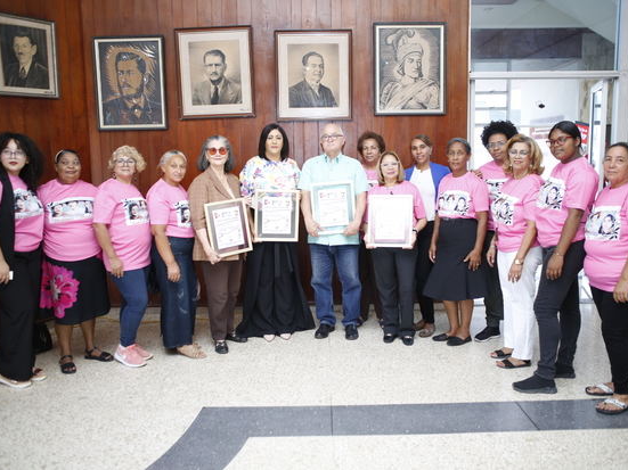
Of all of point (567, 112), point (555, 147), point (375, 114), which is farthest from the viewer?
point (567, 112)

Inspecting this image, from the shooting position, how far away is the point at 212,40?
178 inches

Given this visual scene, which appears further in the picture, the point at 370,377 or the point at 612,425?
the point at 370,377

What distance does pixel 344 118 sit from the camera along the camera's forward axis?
15.0 feet

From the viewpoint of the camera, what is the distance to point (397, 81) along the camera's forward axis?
451 centimetres

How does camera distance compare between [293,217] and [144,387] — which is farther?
[293,217]

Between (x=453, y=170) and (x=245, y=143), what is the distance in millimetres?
1946

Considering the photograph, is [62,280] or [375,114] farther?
[375,114]

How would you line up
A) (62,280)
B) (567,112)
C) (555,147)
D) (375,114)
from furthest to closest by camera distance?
1. (567,112)
2. (375,114)
3. (62,280)
4. (555,147)

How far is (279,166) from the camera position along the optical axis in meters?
3.75

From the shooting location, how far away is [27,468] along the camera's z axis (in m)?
2.26

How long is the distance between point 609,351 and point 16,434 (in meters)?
3.01

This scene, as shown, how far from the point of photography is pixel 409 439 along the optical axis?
7.81 ft

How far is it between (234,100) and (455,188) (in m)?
2.17

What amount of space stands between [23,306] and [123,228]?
2.39 feet

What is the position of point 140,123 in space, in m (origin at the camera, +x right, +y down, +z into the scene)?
(-1.55, -1.00, 4.64)

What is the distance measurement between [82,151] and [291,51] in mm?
2077

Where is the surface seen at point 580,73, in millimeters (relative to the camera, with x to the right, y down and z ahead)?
(2433, -1476, 4626)

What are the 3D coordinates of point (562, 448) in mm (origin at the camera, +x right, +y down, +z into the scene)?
(1106, 954, 2259)

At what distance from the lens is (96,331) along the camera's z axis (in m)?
4.29

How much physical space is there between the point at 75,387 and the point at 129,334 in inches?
19.2

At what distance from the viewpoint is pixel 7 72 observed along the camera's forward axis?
13.6 ft

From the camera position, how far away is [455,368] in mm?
3251
